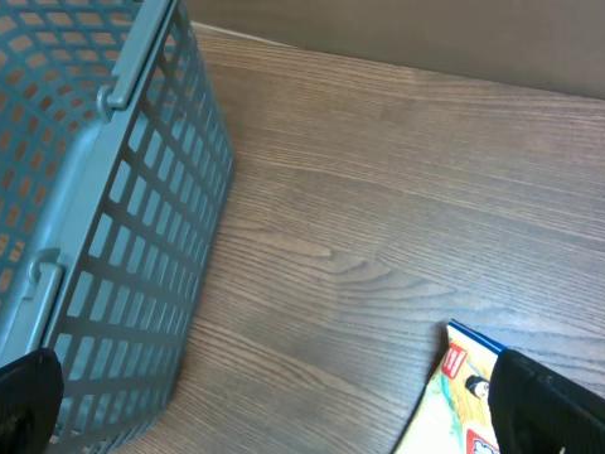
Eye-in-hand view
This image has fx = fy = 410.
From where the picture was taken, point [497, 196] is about 45.4 centimeters away.
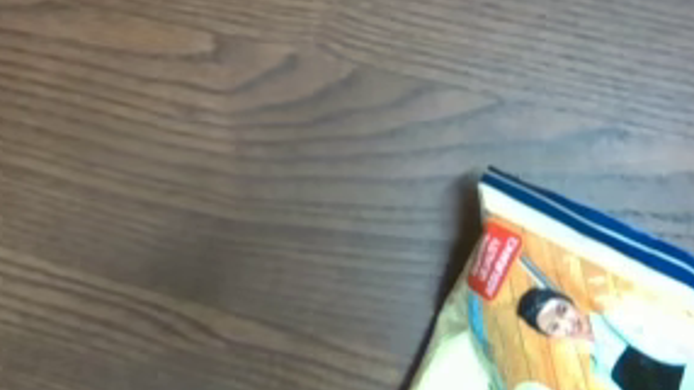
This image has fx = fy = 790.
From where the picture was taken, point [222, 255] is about 35.8 centimeters away.
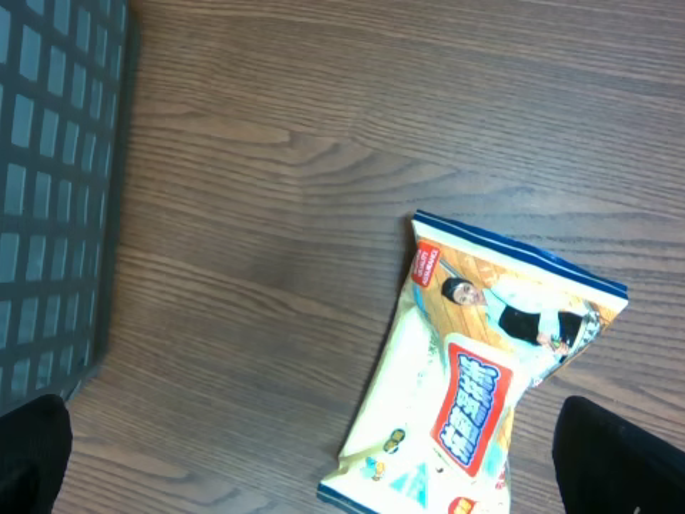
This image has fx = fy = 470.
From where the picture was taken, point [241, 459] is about 36.1 centimeters away.
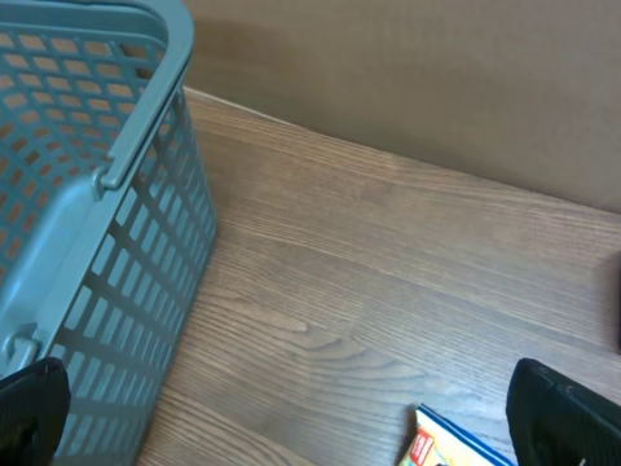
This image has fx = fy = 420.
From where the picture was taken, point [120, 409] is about 32.6 centimeters away.
